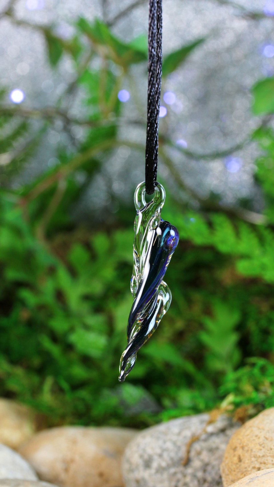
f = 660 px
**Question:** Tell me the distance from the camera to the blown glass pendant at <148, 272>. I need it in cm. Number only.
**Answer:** 17.4

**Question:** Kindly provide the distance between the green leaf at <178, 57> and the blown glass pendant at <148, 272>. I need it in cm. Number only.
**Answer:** 14.9

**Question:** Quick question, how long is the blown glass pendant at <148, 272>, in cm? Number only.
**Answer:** 5.3

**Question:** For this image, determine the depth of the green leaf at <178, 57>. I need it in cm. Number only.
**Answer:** 29.2

